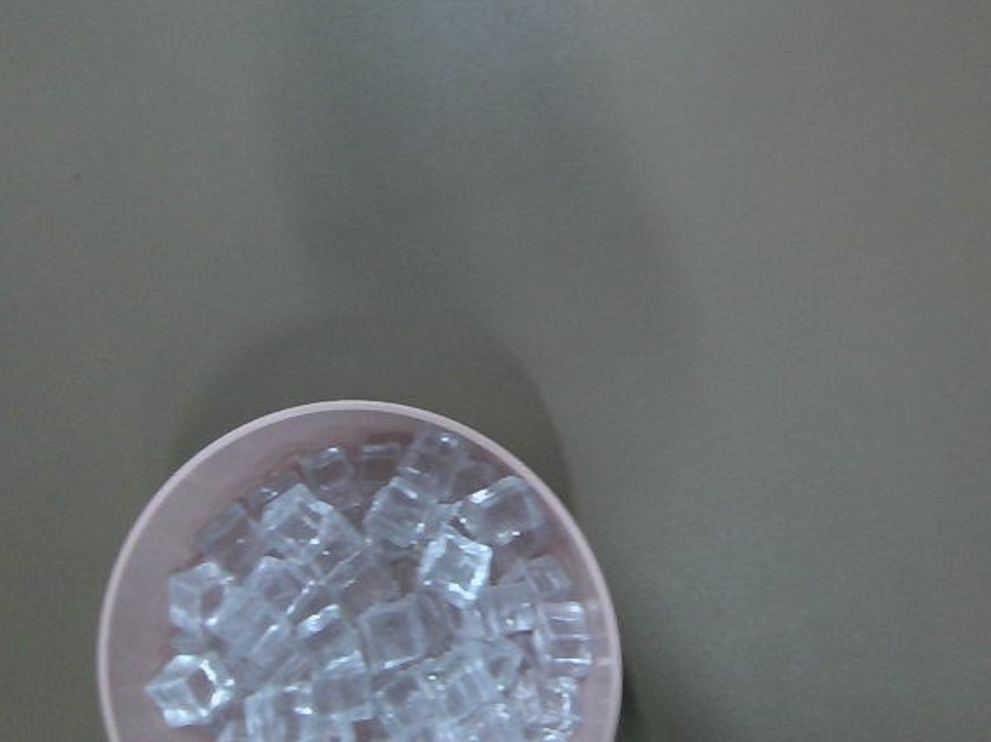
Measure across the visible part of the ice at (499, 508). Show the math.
Actual span ~ 2.4 cm
Opposite edges: (489, 488), (514, 538)
Span in the image = sqrt((514 - 489)**2 + (538 - 488)**2) = 56 px
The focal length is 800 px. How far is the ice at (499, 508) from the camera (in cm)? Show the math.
Depth = focal length * actual span / span in the image = 800 * 2.4 / 56 = 34.3 cm
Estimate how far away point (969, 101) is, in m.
0.40
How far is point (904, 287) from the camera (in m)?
0.40
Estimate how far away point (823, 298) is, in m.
0.40
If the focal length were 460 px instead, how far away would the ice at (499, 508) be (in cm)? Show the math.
Depth = focal length * actual span / span in the image = 460 * 2.4 / 56 = 19.7 cm
